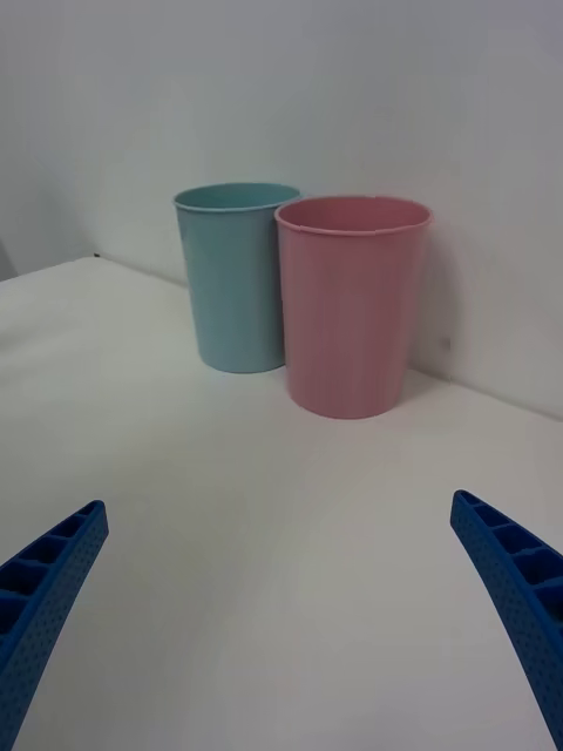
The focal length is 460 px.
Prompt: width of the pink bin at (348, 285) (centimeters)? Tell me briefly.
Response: Something like 14.4 cm.

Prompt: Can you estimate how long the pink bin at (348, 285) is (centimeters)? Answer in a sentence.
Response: That's around 26.4 cm.

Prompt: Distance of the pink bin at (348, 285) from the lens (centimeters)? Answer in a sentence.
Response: The camera is 45.2 cm from the pink bin at (348, 285).

